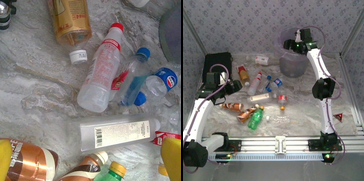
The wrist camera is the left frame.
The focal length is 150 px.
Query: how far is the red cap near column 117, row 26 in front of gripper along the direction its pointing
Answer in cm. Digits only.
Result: 28.7
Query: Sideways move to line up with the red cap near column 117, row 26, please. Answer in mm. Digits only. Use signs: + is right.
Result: 69
